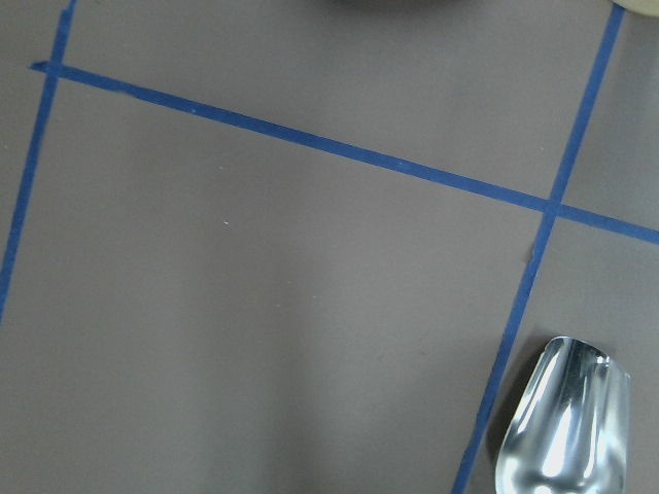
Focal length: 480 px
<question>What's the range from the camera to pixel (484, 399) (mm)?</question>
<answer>384 millimeters</answer>
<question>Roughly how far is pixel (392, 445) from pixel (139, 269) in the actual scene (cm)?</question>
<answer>24.9 centimeters</answer>
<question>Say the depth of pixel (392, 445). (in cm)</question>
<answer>38.9 centimeters</answer>
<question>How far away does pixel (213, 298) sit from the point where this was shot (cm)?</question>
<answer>38.0 centimeters</answer>
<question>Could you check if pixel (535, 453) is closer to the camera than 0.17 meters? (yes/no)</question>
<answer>No</answer>
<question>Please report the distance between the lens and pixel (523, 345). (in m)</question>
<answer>0.380 meters</answer>
